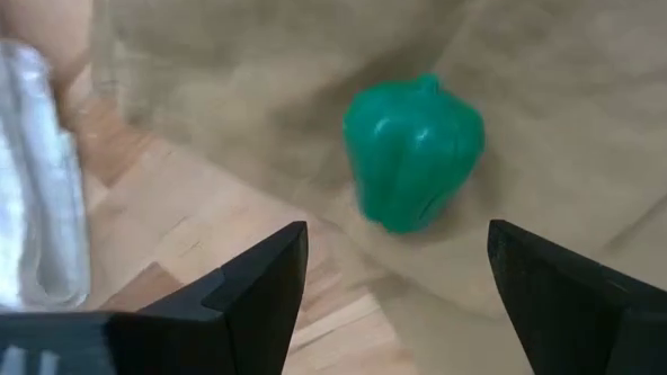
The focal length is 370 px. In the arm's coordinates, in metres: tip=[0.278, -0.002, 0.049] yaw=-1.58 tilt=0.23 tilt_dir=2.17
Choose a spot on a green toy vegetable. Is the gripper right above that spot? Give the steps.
Green toy vegetable: pixel (411, 127)
Going straight down, the gripper lands at: (408, 203)
Error right in the picture ≈ 0.000 m
Error up in the picture ≈ 0.026 m
Picture right, in the arm's axes = (cos(yaw), sin(yaw)) = (cos(-1.58), sin(-1.58)) = (-0.009, -1.000)
Picture up, in the arm's axes = (-sin(yaw), cos(yaw)) = (1.000, -0.009)
Move = error right × picture right + error up × picture up = 0.000 × (-0.009, -1.000) + 0.026 × (1.000, -0.009) = (0.026, 0.000) m
Goal = tip + move = (0.278, -0.002) + (0.026, 0.000) = (0.304, -0.002) m
Length of the move = √(0.026² + 0.000²) = 0.026 m
Lined up (within 0.02 m)? 0.026 ≥ 0.02, so no
